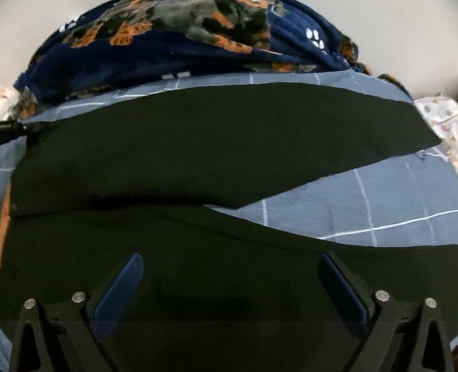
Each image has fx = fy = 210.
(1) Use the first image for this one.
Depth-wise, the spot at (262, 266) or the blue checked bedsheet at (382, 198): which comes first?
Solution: spot at (262, 266)
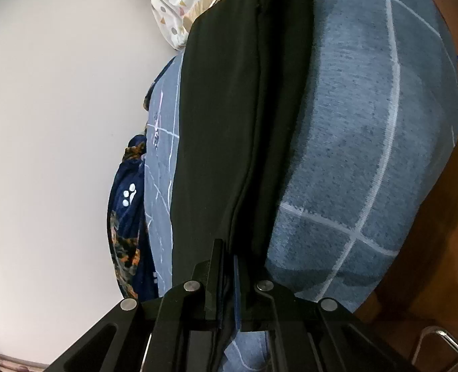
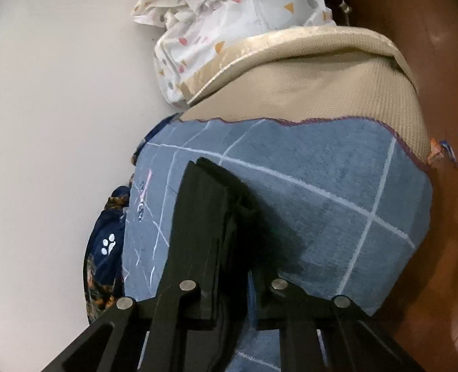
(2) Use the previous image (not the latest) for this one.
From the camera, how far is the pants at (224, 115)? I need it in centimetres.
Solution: 11.4
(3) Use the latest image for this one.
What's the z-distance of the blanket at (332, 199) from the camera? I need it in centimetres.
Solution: 10.1
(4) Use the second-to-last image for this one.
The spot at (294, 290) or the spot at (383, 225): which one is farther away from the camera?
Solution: spot at (294, 290)
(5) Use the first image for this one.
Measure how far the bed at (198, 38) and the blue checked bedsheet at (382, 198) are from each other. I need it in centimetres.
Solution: 34.2
